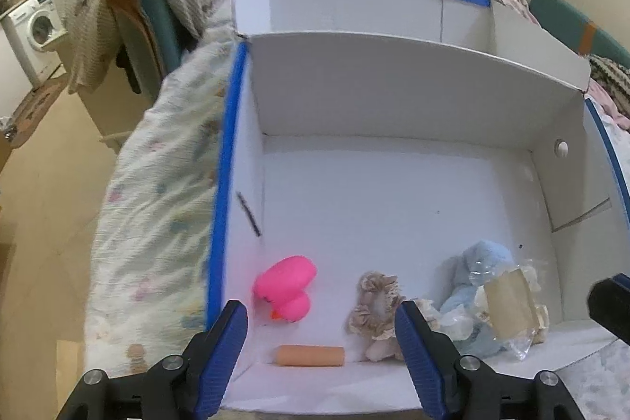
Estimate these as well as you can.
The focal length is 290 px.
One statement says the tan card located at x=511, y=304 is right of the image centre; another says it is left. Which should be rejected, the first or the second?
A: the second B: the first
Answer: A
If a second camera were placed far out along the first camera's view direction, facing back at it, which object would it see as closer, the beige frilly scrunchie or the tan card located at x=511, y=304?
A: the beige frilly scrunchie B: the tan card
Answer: A
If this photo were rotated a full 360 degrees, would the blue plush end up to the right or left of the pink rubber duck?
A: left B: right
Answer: B
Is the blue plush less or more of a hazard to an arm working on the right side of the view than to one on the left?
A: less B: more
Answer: B
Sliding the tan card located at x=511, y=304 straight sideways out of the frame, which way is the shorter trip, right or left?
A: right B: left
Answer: A
